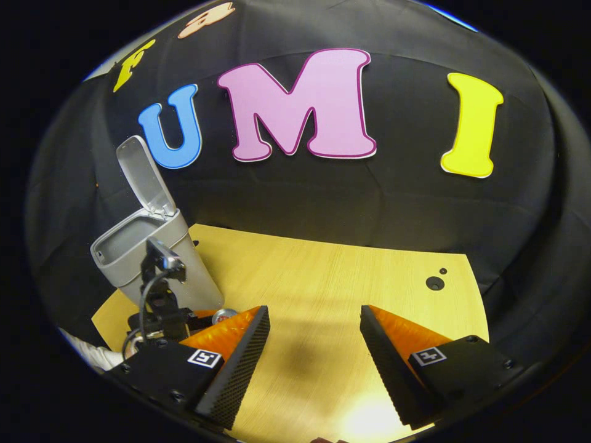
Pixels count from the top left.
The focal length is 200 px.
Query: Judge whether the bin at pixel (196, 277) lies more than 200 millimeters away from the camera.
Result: Yep.
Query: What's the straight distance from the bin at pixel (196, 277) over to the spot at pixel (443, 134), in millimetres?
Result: 638
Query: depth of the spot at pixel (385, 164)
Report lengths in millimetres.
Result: 393
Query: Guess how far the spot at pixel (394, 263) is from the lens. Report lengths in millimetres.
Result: 514
